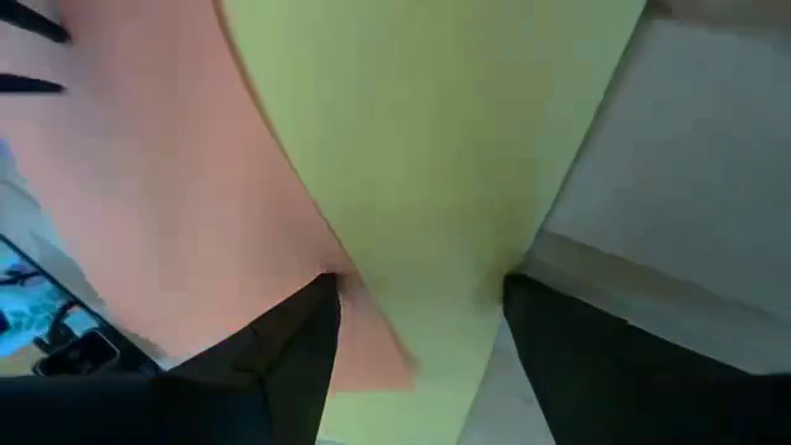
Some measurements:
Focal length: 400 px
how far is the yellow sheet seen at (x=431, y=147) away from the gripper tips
4.4 centimeters
